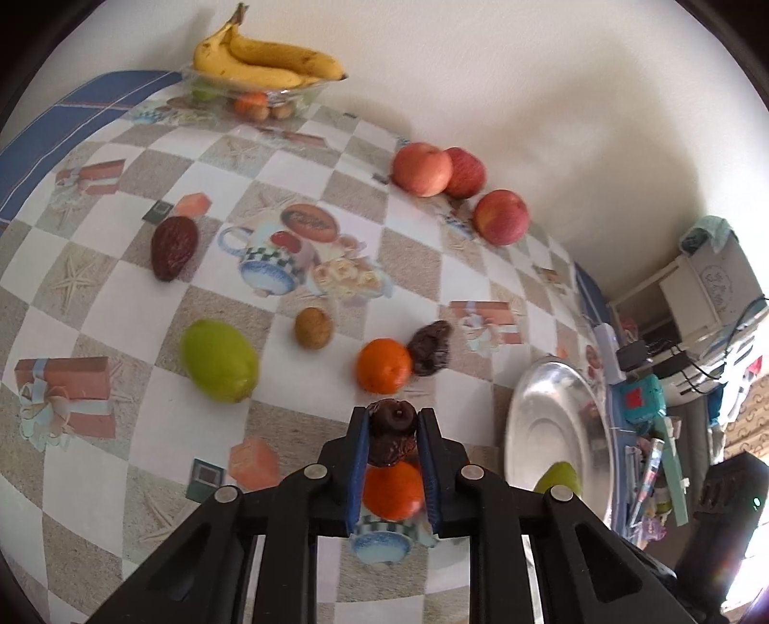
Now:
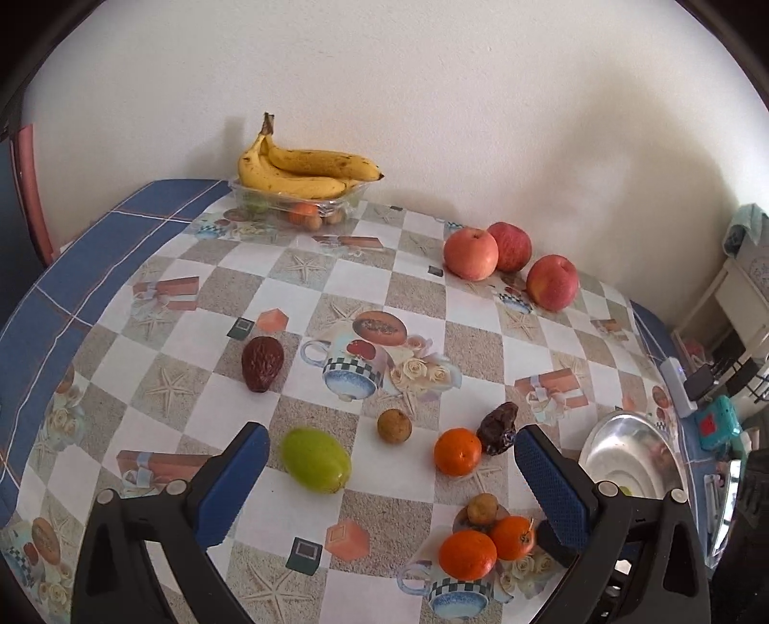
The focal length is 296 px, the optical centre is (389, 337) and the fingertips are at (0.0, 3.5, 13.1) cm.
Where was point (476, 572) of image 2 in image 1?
[401, 511]
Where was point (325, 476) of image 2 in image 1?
[227, 380]
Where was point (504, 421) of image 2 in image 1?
[439, 338]
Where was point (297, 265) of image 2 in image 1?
[232, 151]
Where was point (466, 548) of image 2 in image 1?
[391, 482]
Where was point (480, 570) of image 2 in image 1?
[406, 508]
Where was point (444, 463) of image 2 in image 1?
[367, 378]
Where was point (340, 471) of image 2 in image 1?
[246, 374]
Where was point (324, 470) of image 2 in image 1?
[227, 372]
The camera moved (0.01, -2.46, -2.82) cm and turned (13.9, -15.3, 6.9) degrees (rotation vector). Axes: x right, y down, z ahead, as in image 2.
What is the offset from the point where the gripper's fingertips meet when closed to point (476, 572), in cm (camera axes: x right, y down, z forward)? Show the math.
Match in image 1: (401, 511)
Lens distortion: too large to triangulate
Depth by eye: about 14.0 cm
Right of the camera: about 5.6 cm
Down from the camera: about 15.2 cm
Offset = (right, down, depth) - fingertips = (5.6, 15.2, 14.0) - (0.0, 3.5, 13.1) = (5.6, 11.7, 0.9) cm
If I closed now, would that point be between the fingertips? no
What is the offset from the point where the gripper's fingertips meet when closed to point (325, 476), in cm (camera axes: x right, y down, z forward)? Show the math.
Match in image 1: (227, 380)
Lens distortion: too large to triangulate
Depth by eye: about 16.6 cm
Right of the camera: about -3.9 cm
Down from the camera: about 8.6 cm
Offset = (right, down, depth) - fingertips = (-3.9, 8.6, 16.6) - (0.0, 3.5, 13.1) = (-3.9, 5.1, 3.5) cm
If I closed now, would that point be between the fingertips? no
